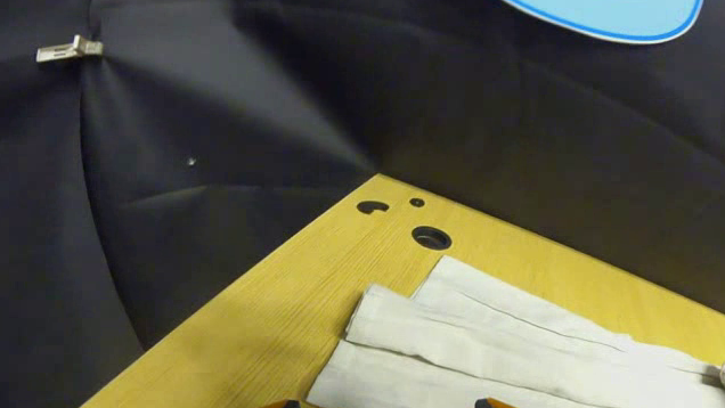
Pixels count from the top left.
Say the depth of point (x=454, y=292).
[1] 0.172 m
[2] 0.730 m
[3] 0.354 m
[3]
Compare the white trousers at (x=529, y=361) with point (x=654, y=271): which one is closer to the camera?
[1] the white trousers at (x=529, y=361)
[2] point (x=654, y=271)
[1]
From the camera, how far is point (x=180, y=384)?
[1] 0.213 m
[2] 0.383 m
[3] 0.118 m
[1]
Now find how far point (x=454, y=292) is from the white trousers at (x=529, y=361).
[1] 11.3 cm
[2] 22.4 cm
[1]
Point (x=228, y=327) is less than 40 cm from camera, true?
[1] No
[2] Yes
[2]
